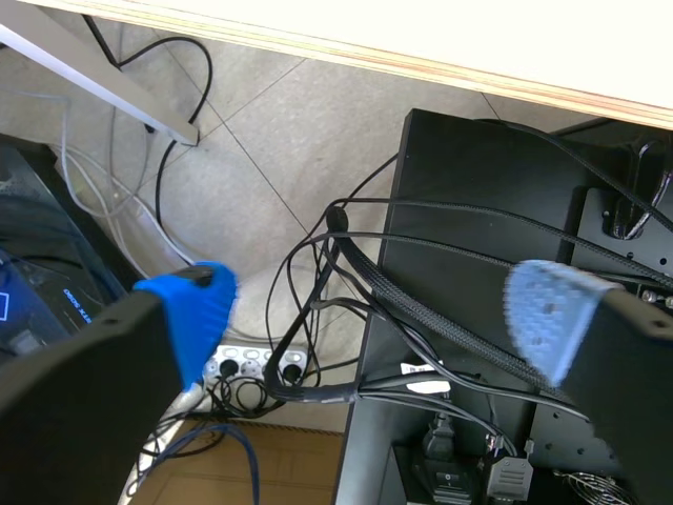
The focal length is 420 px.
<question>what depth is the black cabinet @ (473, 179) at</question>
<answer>Somewhere near 35.7 centimetres.</answer>
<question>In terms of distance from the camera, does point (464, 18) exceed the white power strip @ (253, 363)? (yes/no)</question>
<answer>No.</answer>
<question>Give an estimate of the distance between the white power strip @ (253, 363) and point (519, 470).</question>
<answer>~64.1 centimetres</answer>
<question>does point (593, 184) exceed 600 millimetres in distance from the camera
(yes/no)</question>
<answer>No.</answer>
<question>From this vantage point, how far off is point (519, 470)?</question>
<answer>31.7 centimetres or so.</answer>
